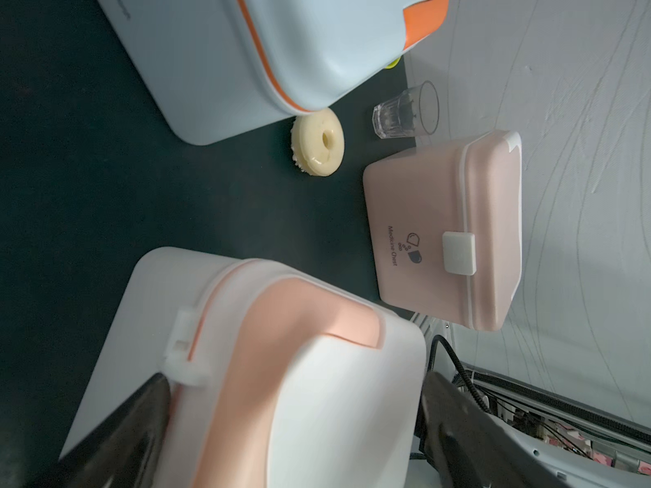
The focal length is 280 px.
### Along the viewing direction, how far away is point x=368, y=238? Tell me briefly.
Close to 0.410 m.

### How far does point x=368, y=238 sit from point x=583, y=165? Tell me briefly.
It comes to 0.326 m.

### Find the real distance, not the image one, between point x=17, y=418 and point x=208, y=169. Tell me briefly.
About 0.188 m, straight-line.

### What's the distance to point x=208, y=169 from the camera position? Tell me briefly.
It's about 0.219 m away.

